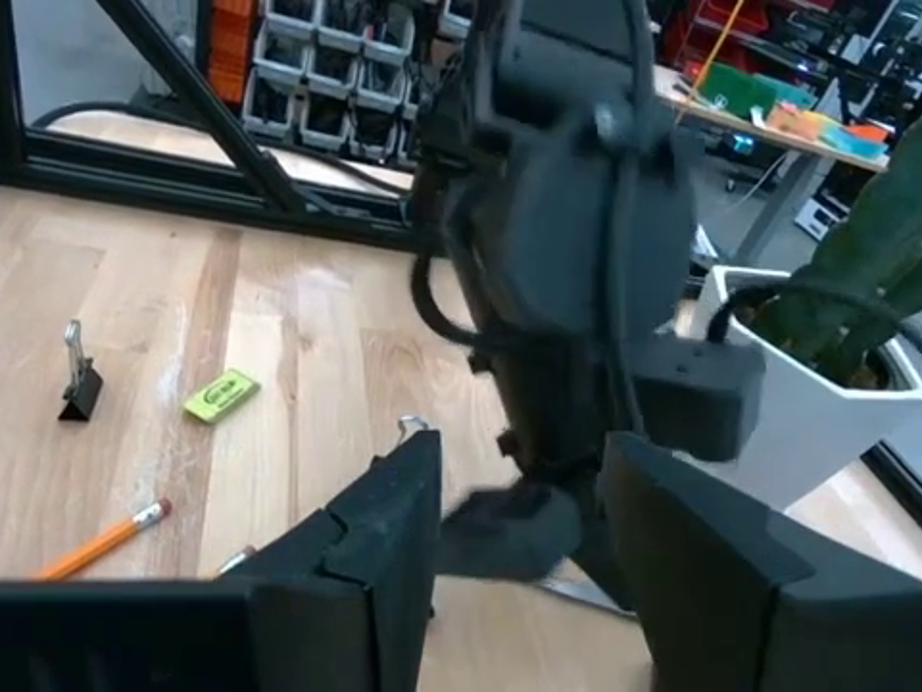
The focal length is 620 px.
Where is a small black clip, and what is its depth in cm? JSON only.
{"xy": [85, 385], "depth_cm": 34.3}
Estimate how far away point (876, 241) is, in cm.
33.9
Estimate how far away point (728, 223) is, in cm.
342.1
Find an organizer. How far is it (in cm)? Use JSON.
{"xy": [264, 87], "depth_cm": 199.9}
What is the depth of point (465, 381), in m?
0.467
